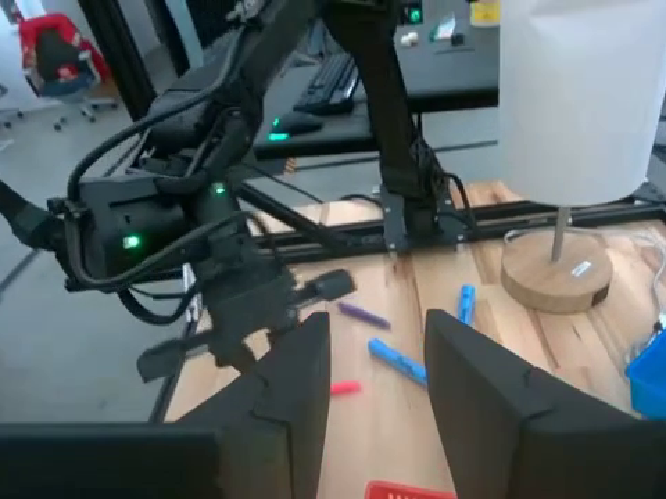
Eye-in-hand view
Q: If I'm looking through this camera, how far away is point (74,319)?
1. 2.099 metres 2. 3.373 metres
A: 1
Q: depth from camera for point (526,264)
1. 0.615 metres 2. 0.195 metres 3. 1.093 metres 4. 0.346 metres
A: 1
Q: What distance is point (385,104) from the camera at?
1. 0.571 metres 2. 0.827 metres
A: 1
